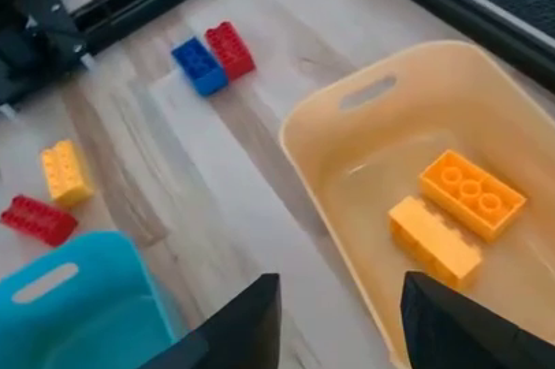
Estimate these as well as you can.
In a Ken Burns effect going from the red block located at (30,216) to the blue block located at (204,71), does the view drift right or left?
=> right
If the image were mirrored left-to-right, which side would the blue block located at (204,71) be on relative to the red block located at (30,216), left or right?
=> left
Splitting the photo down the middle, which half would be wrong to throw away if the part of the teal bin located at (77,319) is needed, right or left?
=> left
